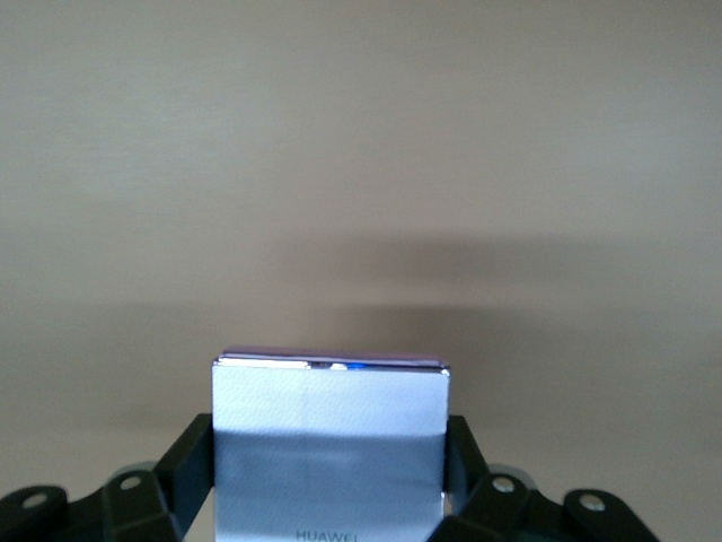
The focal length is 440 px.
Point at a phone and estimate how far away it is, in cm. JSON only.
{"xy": [329, 437], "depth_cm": 13.4}
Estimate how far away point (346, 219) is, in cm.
29.1
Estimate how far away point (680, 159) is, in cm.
29.4
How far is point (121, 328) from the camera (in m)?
0.297
